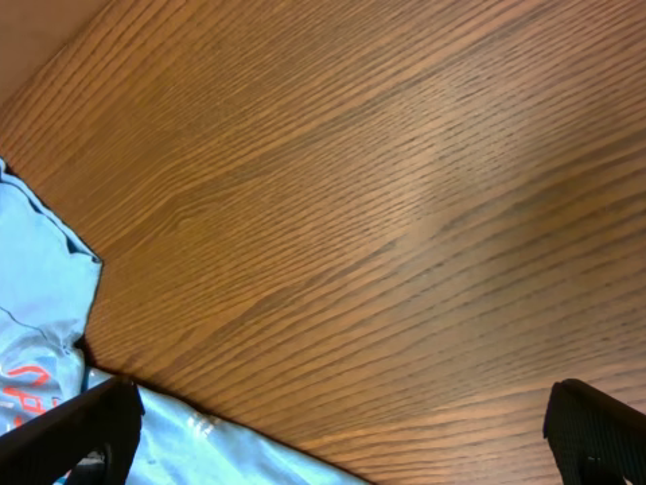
- Could you check if the spot at (540, 360) is closer to the camera than 0.12 meters? True or false?
- False.
- Could you check if the spot at (74, 252) is closer to the camera than 0.94 meters? True or false?
- True.
- Could you check if the spot at (37, 385) is closer to the camera than 1 meter? True or false?
- True.
- Could you check if the spot at (376, 128) is closer to the camera than 0.1 meters? True or false?
- False.
- Could you check if the spot at (598, 383) is closer to the camera than 0.1 meters? True or false?
- False.
